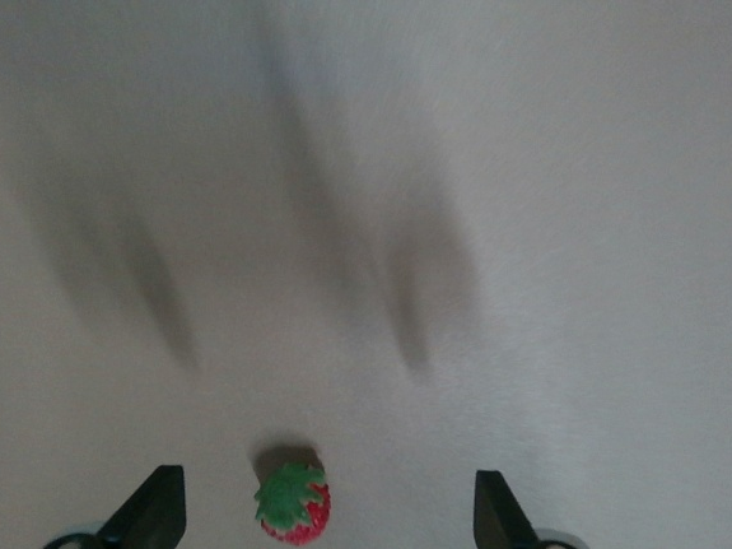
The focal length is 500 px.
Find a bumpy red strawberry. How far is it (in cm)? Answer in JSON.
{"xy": [294, 497], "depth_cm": 19.3}
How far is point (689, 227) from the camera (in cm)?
17.8
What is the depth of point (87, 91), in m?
0.17
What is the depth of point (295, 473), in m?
0.20
